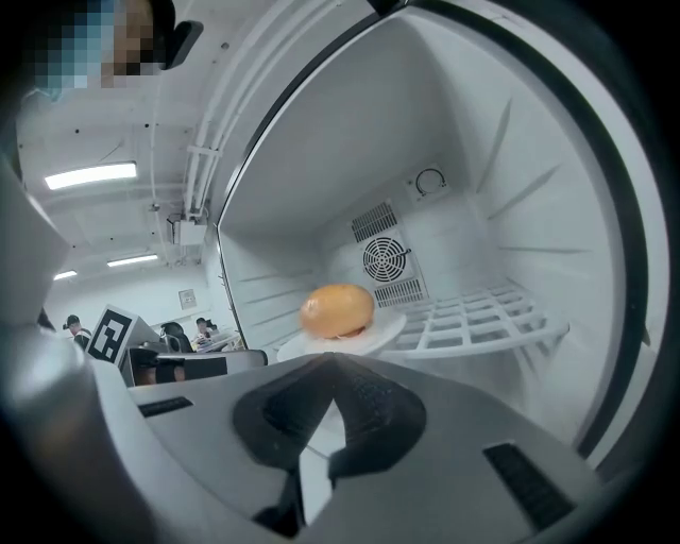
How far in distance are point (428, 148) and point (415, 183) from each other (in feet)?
0.192

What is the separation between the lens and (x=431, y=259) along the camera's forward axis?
0.235 metres

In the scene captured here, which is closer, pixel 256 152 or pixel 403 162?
pixel 256 152

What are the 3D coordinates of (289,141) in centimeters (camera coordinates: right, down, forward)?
(-5.0, -14.2, 13.8)

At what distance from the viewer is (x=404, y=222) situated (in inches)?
9.93

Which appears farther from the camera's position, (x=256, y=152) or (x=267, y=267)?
(x=267, y=267)

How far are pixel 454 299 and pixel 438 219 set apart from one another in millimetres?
123

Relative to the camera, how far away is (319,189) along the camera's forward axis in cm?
23.8

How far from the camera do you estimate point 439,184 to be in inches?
8.02

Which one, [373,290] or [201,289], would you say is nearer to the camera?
[373,290]

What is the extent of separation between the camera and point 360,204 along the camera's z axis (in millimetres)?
294

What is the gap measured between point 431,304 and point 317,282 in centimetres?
25.5

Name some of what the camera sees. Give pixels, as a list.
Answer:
- plate [381,335]

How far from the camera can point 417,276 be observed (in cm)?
25.5

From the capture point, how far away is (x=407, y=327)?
0.533 ft

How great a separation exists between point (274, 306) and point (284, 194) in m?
0.198

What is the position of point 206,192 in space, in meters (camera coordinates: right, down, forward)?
(-1.798, -1.145, 1.710)

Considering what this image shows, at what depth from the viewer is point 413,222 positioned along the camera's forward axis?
242 millimetres
